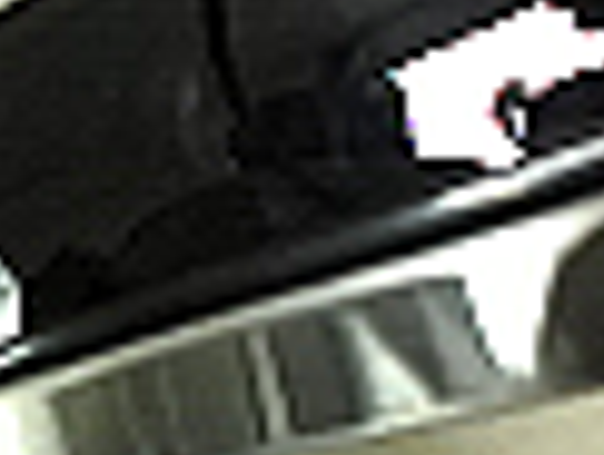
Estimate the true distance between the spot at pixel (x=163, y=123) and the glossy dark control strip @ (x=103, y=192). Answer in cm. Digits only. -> 1.6
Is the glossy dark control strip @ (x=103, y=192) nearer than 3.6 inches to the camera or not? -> no
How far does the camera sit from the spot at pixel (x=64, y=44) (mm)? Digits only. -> 130
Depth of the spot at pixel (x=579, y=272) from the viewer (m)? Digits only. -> 0.125
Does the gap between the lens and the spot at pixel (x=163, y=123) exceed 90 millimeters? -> yes
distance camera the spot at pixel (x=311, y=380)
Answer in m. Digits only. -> 0.140
